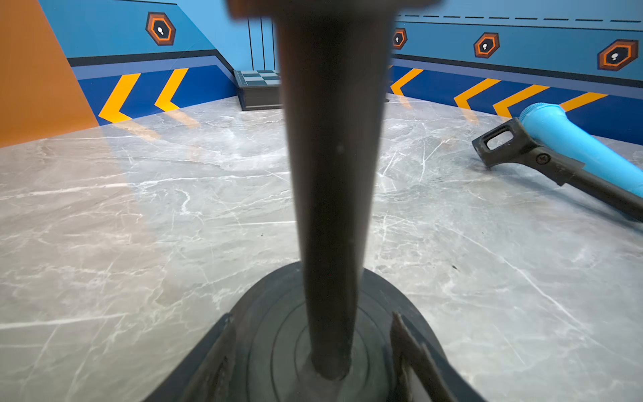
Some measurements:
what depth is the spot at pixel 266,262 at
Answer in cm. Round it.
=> 16 centimeters
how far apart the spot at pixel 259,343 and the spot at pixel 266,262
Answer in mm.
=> 65 millimeters
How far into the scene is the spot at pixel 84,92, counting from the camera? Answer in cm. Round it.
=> 33 centimeters
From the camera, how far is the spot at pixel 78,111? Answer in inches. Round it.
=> 13 inches
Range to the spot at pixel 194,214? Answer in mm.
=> 192 millimeters
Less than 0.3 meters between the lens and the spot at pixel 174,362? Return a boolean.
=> true
